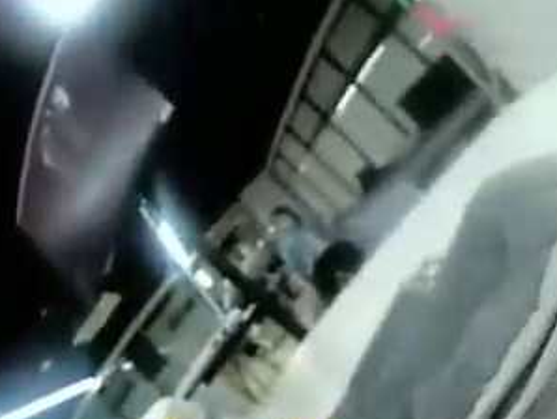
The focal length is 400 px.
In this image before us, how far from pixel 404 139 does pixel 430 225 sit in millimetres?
3892

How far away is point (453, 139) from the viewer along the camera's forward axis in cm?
228.1

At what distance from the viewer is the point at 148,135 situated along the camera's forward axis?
0.65m

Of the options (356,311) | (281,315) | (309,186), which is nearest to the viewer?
(356,311)

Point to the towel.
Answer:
(499, 285)

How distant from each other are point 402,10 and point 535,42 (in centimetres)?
153.6

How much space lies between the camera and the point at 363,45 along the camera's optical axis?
383.9 cm

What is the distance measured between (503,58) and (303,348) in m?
2.44

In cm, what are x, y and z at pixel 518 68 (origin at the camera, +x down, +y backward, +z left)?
(-102.5, -218.4, -148.0)

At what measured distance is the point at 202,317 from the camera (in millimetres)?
5554

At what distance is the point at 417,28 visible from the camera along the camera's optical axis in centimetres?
324.9

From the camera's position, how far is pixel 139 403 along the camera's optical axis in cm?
497.3

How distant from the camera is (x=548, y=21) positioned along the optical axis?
1839 millimetres

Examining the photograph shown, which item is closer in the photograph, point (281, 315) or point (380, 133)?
point (281, 315)

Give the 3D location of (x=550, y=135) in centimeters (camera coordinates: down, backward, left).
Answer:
(-11.7, -44.2, -35.5)

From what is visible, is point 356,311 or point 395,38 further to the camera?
point 395,38

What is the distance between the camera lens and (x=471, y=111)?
7.828ft

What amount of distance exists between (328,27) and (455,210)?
3931 mm
